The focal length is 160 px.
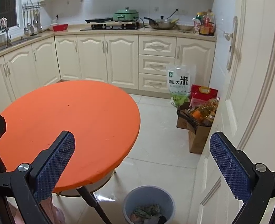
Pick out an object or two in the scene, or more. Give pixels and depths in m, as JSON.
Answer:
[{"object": "rice bag", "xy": [178, 85], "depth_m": 1.698}, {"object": "cream door", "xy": [274, 75], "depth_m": 0.265}, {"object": "blue-grey bin", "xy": [148, 208], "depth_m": 0.847}]

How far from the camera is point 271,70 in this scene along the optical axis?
0.270m

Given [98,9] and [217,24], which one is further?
[98,9]

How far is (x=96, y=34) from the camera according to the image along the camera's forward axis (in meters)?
1.771

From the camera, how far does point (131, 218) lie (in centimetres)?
81.5

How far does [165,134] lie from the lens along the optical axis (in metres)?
1.492

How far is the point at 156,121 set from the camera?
5.370 feet

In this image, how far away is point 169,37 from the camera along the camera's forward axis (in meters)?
1.552

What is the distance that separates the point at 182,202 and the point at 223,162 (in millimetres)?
1067

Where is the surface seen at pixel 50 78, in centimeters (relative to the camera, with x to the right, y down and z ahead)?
(-126.4, -44.8, 206.6)

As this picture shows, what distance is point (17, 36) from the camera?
1795 millimetres

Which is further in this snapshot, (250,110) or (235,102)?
(235,102)

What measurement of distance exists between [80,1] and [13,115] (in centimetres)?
240.5

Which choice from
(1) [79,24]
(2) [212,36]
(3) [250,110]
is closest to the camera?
(3) [250,110]

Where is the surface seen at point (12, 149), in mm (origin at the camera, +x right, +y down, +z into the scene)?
(-405, 140, 404)

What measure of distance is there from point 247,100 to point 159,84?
149.9 cm

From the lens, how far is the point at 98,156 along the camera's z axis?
411 millimetres

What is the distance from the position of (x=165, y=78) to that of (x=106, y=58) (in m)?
0.772
